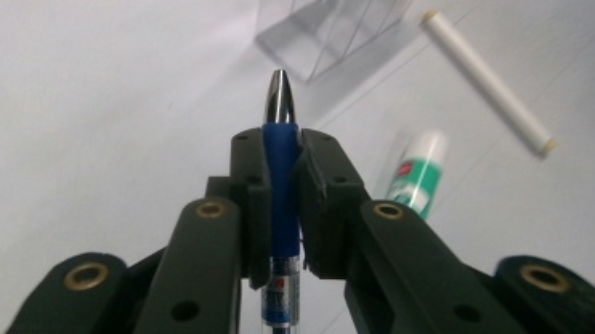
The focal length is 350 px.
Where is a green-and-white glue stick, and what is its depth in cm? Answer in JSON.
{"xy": [417, 174], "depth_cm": 21.0}
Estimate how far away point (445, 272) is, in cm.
6.1
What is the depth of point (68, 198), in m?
0.20
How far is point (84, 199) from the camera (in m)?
0.20
